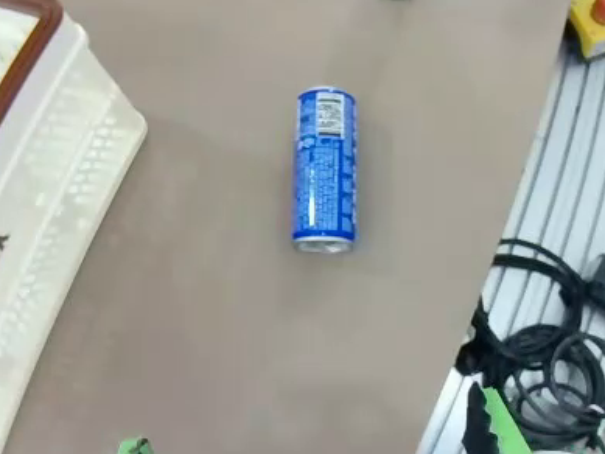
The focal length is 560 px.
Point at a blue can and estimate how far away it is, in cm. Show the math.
Pixel: (325, 176)
Edge pixels: (324, 252), (328, 88)
Apparent span = √((328 − 324)² + (252 − 88)²) = 164 px
Physical span ≈ 13.3 cm
Distance from the camera = focal length × physical span ÷ apparent span = 560 × 13.3 ÷ 164 = 45.4 cm
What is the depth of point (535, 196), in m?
0.591
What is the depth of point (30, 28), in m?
0.325
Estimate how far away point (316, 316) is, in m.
0.461
